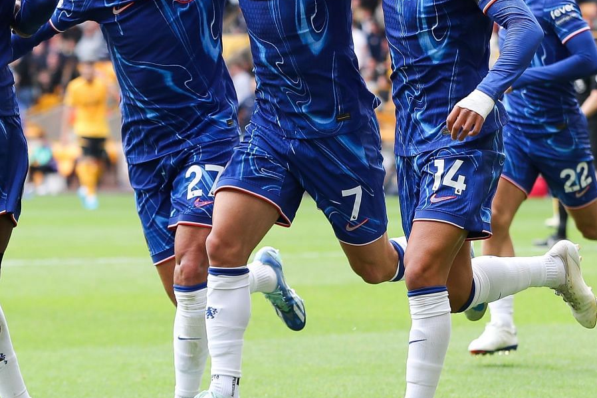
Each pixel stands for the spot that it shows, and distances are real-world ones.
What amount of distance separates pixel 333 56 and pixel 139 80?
3.09 feet

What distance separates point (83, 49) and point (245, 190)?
54956mm

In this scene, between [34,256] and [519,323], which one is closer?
[519,323]

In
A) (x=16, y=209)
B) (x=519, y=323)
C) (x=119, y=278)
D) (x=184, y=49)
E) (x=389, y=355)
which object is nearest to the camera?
(x=16, y=209)

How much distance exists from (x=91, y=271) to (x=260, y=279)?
1454cm

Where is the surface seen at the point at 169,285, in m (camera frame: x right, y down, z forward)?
(-0.55, 0.37, 13.50)

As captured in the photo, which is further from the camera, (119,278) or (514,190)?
(119,278)

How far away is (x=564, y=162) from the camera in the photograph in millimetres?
17983

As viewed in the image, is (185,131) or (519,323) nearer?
(185,131)

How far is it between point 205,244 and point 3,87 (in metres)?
1.84

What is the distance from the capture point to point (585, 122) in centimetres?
1803

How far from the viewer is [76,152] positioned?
62.3 metres

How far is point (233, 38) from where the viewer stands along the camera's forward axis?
66991mm

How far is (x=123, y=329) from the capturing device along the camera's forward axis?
20339mm

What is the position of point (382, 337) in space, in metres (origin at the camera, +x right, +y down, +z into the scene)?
(0.51, 0.84, 19.11)

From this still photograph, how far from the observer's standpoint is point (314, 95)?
1255cm

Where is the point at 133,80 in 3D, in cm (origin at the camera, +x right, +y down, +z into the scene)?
(-69, -49, 1308)

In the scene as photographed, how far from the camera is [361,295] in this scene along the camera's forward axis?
943 inches

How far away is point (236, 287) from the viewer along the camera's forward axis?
12.2m

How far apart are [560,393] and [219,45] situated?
8.77ft

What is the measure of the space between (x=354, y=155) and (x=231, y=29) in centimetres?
5841

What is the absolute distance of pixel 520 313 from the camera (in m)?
21.7

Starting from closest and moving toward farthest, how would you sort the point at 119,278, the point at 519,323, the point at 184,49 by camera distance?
the point at 184,49, the point at 519,323, the point at 119,278
